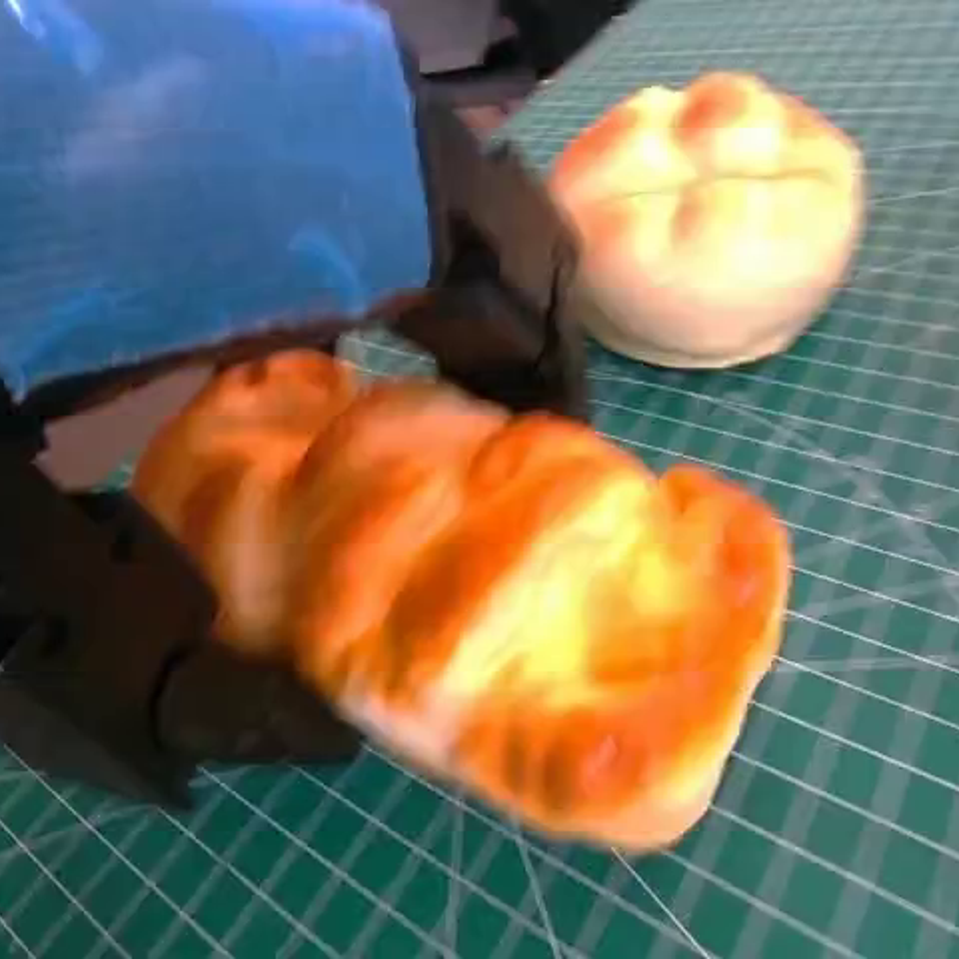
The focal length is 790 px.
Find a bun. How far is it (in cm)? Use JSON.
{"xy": [716, 210], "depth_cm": 16.5}
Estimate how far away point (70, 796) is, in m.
0.151
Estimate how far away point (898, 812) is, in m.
0.113
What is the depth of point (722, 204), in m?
0.165
